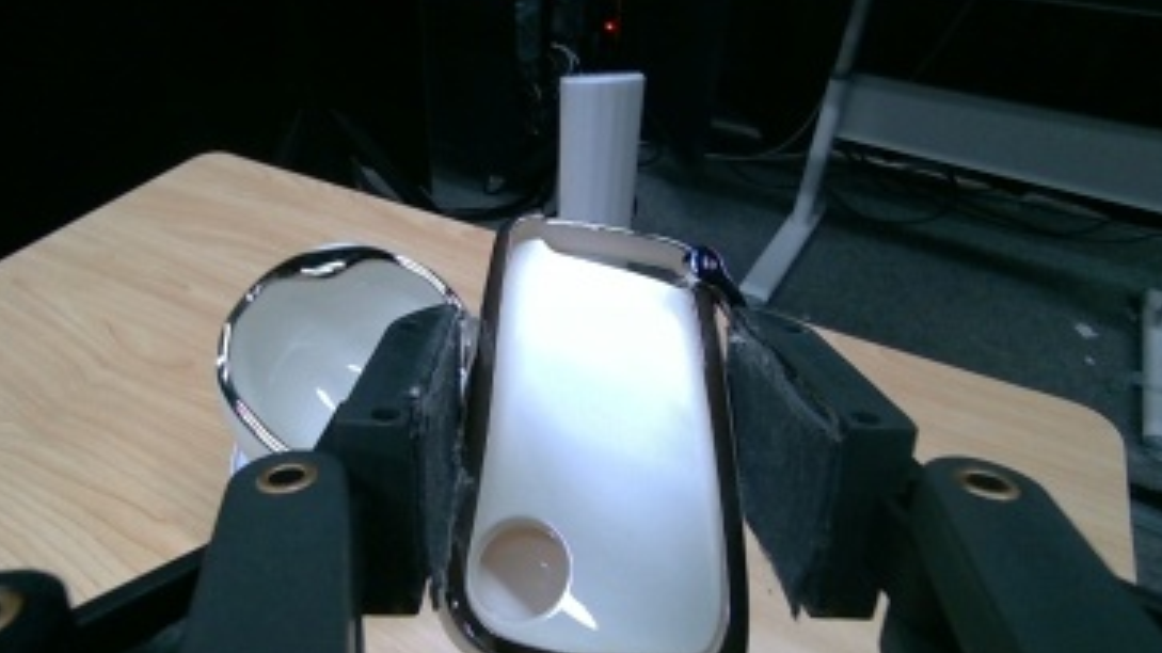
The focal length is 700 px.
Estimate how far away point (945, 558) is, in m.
0.061
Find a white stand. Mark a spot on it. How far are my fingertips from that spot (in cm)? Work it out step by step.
Where the fingertips would meet: pixel (591, 379), depth: about 11.2 cm
White stand: pixel (600, 97), depth: about 16.3 cm
Ahead = object depth - fingertip depth = 16.3 - 11.2 = 5.1 cm
Right of the fingertips: about 0.6 cm
Down from the fingertips: about -6.3 cm
Total distance = sqrt(ahead^2 + right^2 + down^2) = sqrt(5.1^2 + 0.6^2 + (-6.3)^2) = 8.1 cm
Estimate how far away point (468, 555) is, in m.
0.086
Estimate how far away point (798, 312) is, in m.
1.527
